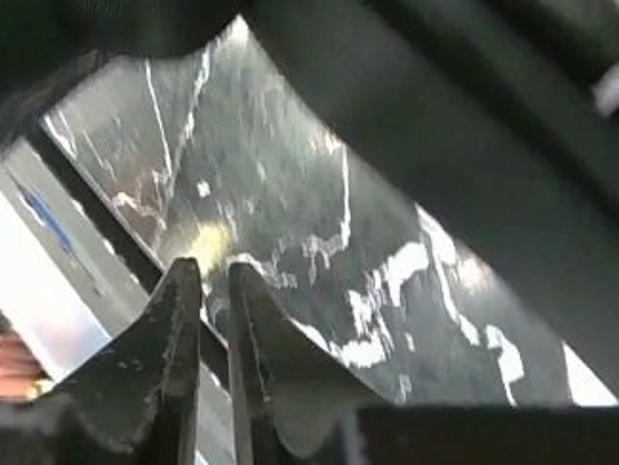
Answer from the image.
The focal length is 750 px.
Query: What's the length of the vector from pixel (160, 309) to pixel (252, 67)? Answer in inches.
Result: 3.5in
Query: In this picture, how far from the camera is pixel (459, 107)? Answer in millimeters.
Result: 139mm
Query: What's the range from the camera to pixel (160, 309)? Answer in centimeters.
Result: 11.5cm
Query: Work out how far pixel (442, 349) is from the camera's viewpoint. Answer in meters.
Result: 0.197m
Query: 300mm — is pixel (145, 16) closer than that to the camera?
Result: yes
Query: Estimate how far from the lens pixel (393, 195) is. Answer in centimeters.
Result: 17.4cm
